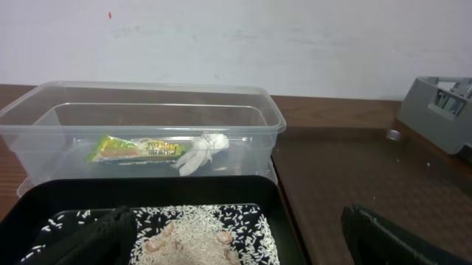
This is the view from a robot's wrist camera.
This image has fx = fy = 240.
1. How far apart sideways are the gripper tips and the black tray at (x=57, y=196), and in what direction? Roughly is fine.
left by 8 inches
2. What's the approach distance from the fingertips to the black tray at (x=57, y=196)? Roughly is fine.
5 inches
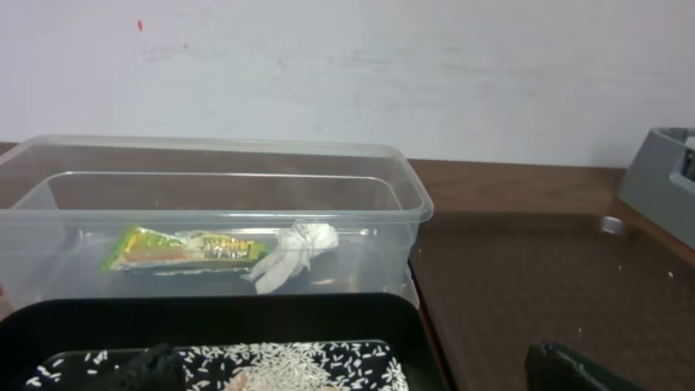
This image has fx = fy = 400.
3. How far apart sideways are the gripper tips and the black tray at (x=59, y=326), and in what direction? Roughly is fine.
left by 8 inches
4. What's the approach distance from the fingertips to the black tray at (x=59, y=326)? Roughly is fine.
5 inches
